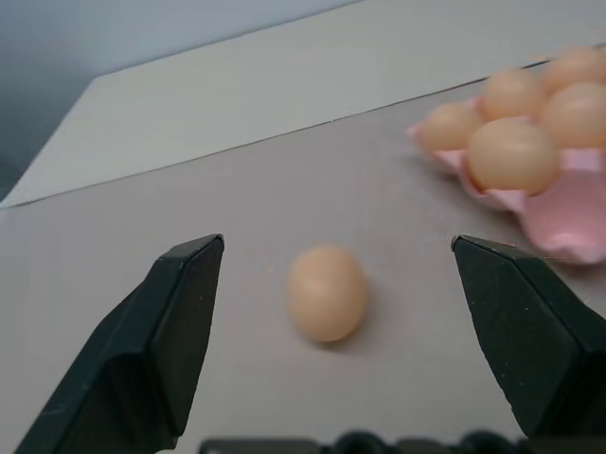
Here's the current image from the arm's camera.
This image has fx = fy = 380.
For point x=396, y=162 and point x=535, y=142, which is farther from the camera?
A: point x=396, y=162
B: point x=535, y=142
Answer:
A: point x=396, y=162
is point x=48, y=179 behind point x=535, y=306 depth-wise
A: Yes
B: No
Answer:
A: Yes
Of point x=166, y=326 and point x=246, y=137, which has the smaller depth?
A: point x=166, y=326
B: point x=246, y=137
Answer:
A: point x=166, y=326
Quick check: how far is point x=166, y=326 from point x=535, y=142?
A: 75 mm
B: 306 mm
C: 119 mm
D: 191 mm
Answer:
D: 191 mm
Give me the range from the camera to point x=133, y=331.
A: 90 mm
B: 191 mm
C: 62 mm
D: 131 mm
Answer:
C: 62 mm
